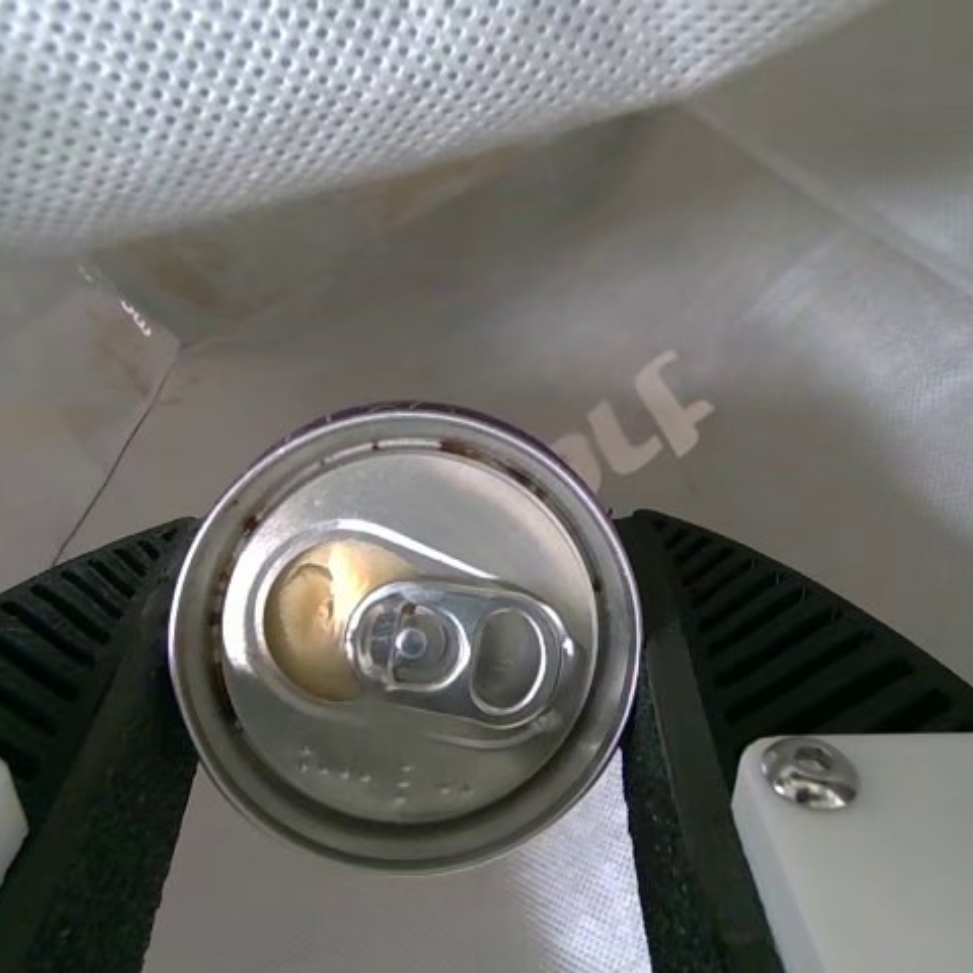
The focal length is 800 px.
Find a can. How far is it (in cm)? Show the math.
Location: (404, 781)
Edge pixels: (169, 636), (641, 636)
Span in pixels = 641 - 169 = 472 px
Actual span: about 5.5 cm
Depth = focal length * actual span / span in pixels = 800 * 5.5 / 472 = 9.3 cm
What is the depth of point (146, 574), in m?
0.102
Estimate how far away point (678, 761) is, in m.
0.075
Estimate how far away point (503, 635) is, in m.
0.094
